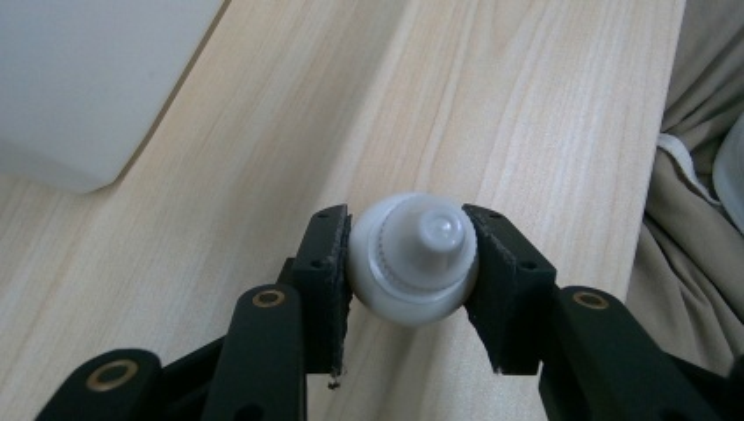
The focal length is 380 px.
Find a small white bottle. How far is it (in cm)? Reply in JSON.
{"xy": [411, 239], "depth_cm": 7.6}
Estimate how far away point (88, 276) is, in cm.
13.3
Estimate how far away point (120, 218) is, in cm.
13.7
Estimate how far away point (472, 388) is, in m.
0.129
